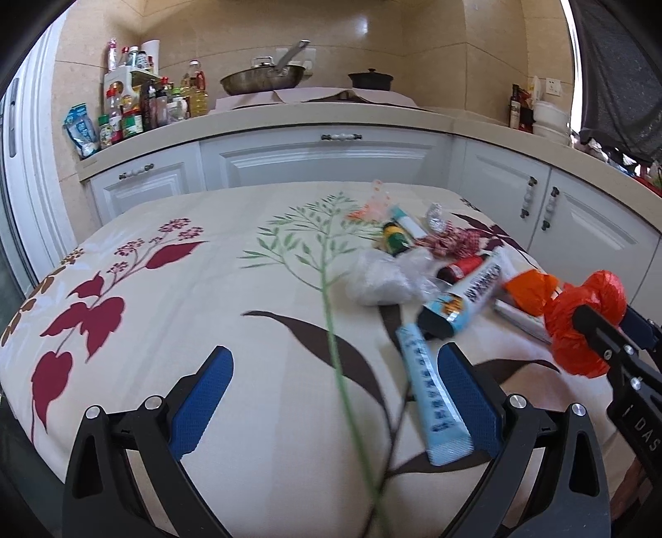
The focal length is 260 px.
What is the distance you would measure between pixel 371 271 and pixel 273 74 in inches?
31.88

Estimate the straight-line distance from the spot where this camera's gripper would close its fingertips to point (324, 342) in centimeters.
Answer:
3.4

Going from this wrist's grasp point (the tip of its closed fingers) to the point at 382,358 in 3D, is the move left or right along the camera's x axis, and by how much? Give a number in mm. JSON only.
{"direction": "right", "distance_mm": 31}

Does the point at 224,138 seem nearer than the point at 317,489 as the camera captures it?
No

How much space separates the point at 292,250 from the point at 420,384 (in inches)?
7.21

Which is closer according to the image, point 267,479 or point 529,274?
point 267,479

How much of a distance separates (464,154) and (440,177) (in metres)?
0.131

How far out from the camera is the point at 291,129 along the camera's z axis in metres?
0.589

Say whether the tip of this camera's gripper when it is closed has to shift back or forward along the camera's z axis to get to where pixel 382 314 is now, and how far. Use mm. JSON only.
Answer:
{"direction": "forward", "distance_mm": 54}

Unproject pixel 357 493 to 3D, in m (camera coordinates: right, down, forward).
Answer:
(0.010, 0.099, 0.084)

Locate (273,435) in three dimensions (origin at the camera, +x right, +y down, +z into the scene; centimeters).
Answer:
(-3.2, 8.1, 11.0)

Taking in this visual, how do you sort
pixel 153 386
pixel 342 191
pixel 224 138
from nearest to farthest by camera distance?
1. pixel 153 386
2. pixel 342 191
3. pixel 224 138

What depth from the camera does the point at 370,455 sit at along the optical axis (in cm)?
10.1

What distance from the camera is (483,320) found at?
0.175 metres

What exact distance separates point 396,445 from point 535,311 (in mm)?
152

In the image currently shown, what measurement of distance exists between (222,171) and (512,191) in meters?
0.810

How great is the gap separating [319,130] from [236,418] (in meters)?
0.687

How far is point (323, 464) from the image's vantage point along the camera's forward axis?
98 mm

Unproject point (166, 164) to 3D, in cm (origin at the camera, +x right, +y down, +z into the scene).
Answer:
(-45.3, -30.6, 52.1)

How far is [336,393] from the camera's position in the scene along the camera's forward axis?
0.435ft

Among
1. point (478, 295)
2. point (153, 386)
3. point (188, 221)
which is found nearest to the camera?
point (153, 386)

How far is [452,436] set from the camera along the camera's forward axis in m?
0.099

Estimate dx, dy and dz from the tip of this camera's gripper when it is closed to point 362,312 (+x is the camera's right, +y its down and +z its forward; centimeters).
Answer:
(2.1, -0.9, 5.7)

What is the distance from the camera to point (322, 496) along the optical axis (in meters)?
0.084

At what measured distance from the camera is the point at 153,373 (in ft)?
0.430

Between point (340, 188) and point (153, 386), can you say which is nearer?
point (153, 386)

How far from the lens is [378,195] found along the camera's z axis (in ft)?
1.010
